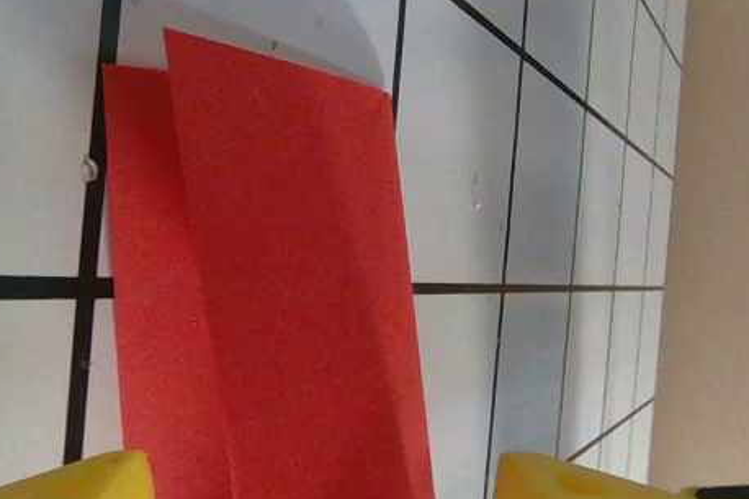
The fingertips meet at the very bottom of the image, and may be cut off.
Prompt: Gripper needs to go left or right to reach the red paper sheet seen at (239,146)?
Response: Left.

